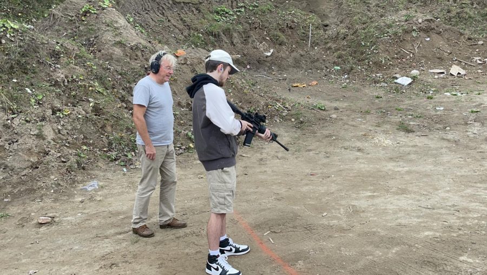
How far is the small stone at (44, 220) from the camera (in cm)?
470.7
